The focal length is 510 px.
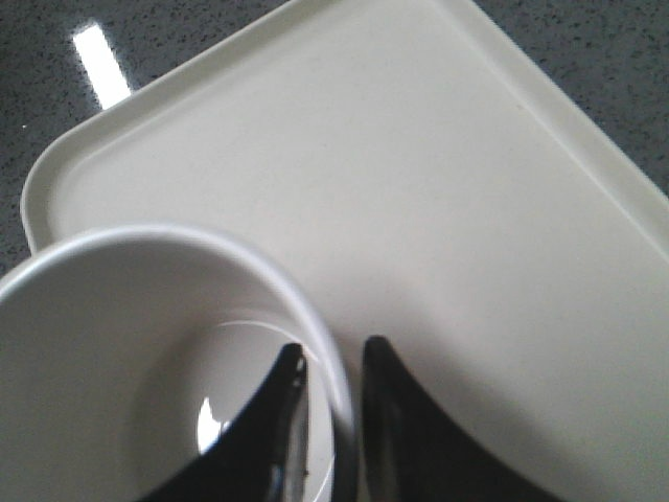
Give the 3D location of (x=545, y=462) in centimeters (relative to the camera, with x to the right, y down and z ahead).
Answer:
(7.0, 7.3, 17.0)

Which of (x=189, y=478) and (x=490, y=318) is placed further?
(x=490, y=318)

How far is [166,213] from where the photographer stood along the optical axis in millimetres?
234

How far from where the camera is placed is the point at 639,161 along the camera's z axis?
0.661 ft

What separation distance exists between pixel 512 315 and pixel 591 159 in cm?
6.9

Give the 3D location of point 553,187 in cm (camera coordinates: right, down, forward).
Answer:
(8.7, -2.0, 20.3)

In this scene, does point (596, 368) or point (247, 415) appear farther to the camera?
point (596, 368)

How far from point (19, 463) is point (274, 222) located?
12.5 centimetres

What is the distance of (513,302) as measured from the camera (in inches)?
7.49

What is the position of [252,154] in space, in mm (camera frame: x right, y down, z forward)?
(-36, -39, 237)

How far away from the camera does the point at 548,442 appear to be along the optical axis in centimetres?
17.2

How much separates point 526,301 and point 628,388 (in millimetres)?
42

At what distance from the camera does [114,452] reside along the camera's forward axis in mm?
161

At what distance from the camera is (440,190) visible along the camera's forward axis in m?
0.212

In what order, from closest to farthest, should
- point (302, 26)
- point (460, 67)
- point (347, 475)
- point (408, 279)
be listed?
point (347, 475), point (408, 279), point (460, 67), point (302, 26)

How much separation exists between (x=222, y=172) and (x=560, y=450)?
17.4cm

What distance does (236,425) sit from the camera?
0.080 m

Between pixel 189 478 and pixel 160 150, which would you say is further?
pixel 160 150

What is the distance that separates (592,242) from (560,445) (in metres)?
0.073

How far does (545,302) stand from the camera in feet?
0.617

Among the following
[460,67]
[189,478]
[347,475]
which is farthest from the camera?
[460,67]

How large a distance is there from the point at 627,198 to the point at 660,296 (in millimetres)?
37

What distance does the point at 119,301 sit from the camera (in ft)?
0.477
